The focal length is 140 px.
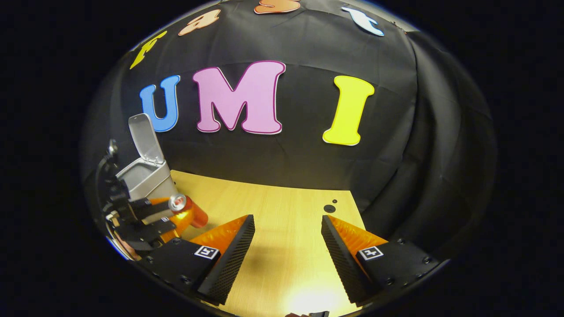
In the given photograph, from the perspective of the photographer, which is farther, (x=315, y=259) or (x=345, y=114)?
(x=345, y=114)

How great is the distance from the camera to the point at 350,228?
0.346 feet

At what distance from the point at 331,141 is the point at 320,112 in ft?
0.36

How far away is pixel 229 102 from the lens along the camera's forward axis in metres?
0.37

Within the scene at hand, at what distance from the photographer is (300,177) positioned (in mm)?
517

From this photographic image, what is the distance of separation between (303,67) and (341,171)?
410 mm

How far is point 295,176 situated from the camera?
20.38 inches

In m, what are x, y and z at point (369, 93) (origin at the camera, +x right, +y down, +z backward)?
(0.260, -0.231, -0.314)

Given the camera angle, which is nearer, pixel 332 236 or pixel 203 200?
pixel 332 236

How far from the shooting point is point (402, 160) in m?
0.41

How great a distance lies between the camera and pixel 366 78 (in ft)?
0.94

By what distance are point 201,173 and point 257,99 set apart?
0.45 meters

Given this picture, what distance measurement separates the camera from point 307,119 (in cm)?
38.9

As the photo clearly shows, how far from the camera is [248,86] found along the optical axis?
34.3cm

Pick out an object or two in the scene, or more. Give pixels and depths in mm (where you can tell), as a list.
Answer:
- grey bin (145, 178)
- wooden table (282, 259): 286 mm
- can (196, 215)

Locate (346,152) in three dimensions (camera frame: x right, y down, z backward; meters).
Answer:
(0.215, -0.035, -0.439)

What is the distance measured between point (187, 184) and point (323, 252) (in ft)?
2.04

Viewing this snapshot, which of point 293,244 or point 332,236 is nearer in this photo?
point 332,236
